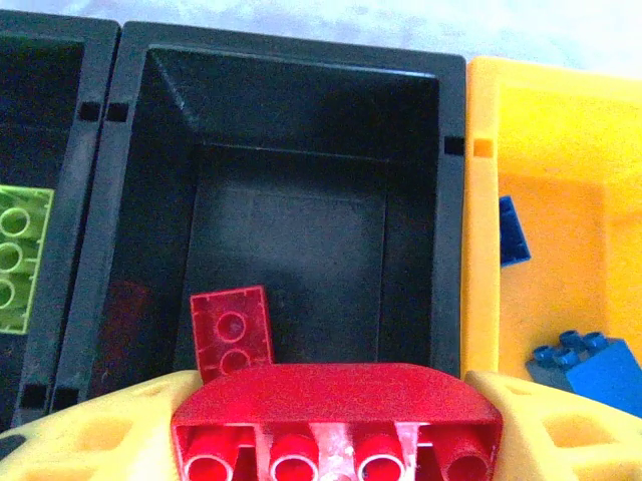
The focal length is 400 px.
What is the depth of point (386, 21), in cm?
22.7
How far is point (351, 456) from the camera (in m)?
0.07
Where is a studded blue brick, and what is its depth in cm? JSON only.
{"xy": [594, 366], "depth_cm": 16.7}
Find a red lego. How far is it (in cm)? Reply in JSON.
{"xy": [231, 321], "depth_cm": 16.6}
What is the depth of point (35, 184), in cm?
19.7
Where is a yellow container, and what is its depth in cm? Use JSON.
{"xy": [554, 134], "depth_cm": 17.3}
